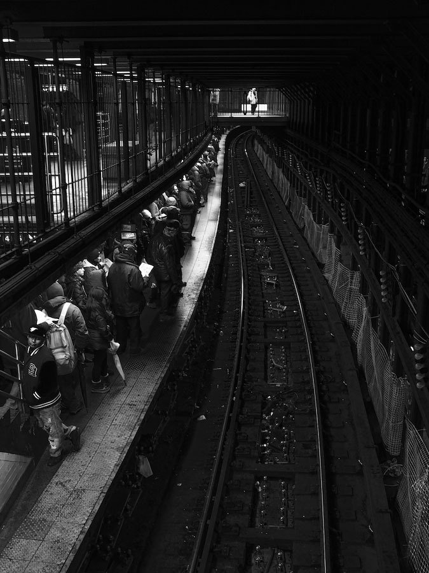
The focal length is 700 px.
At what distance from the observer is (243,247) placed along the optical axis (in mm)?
21094

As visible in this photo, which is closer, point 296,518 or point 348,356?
point 296,518

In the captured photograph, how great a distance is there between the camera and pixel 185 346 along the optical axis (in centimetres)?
1152

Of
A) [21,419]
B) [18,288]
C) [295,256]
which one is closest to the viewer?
[18,288]

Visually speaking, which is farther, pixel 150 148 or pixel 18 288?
pixel 150 148

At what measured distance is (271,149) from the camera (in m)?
40.1

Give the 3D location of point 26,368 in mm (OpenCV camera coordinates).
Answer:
(-1800, 788, 6656)

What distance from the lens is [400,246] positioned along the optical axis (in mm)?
8133

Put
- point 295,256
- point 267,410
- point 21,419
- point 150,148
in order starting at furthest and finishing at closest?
point 295,256, point 150,148, point 267,410, point 21,419

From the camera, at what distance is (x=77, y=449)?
7344 mm

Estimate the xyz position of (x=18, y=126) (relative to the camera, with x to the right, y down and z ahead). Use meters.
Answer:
(-2.00, -1.63, 7.11)

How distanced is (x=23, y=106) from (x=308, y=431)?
5629mm

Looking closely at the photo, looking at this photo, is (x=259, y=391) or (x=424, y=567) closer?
(x=424, y=567)

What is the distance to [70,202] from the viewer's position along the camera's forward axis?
8797 mm

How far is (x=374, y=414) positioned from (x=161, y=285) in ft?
13.2

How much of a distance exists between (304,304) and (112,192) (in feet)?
20.6

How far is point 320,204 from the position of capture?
18766mm

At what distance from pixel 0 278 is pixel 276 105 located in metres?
34.4

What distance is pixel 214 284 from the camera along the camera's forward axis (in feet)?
55.9

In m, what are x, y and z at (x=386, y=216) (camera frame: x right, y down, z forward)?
(2.22, -0.91, 8.98)

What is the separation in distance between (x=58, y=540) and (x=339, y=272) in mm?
10212

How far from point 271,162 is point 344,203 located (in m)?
26.8

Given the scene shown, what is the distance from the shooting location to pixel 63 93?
8703 mm
